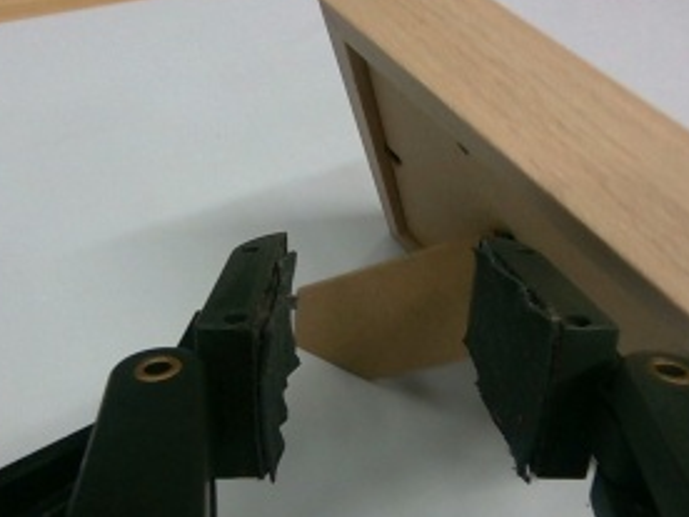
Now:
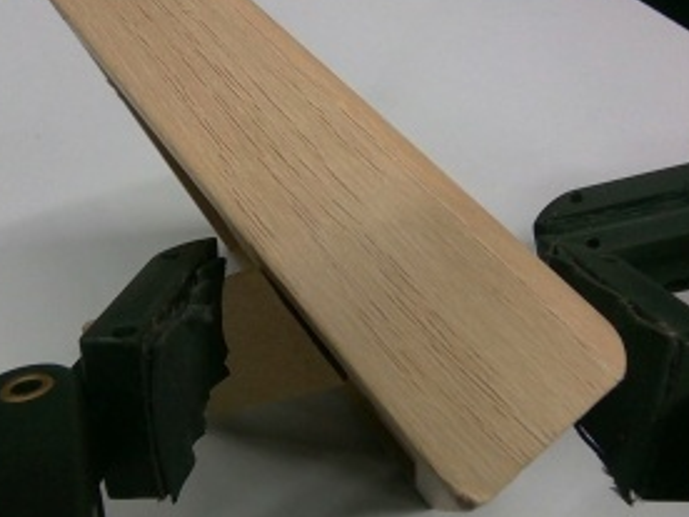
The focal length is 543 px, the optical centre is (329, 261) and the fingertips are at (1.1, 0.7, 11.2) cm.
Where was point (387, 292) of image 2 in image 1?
[675, 226]
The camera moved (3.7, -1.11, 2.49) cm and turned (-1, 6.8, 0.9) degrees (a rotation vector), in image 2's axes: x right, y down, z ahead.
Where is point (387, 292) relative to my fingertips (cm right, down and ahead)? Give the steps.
In image 1: (675, 226)
Lens distortion: small
Without the rotation = (675, 226) rotated by (1, -6.8, -0.9) degrees = (590, 214)
Shift in x = 590 − 387 = 203 px
Pixels from centre = 590 − 329 = 261 px
Depth = (focal length × move right − pixels from centre × move ahead) ÷ shift = (543 × 3.7 − 261 × 2.49) ÷ 203 = (2009.1 − 649.89) ÷ 203 = 1359.21 ÷ 203 = 6.7 cm
Right of the camera = (x − centre x) × depth ÷ focal length = (387 − 329) × 6.7 ÷ 543 = 0.7 cm
Down from the camera = (y − centre y) × depth ÷ focal length = (292 − 261) × 6.7 ÷ 543 = 0.4 cm
Offset = (right, down, depth) − fingertips = (0.7, 0.4, 6.7) − (1.1, 0.7, 11.2) = (-0.4, -0.3, -4.5) cm
Between the fingers? maybe
